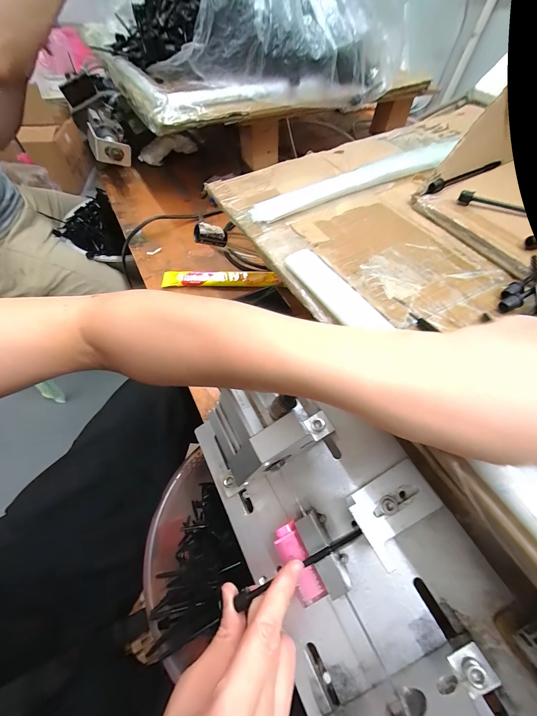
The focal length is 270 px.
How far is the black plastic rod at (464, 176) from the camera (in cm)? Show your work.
Opposite edges: (423, 194), (501, 161)
Physical span ≈ 8.9 cm
Span in the image = sqrt((501 - 423)^2 + (194 - 161)^2) = 85 px
Distance from the camera = focal length * physical span / span in the image = 270 * 8.9 / 85 = 28.3 cm
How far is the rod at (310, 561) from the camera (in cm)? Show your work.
Opposite edges: (234, 608), (358, 526)
Physical span ≈ 10.1 cm
Span in the image = sqrt((358 - 234)^2 + (608 - 526)^2) = 149 px
Distance from the camera = focal length * physical span / span in the image = 270 * 10.1 / 149 = 18.3 cm
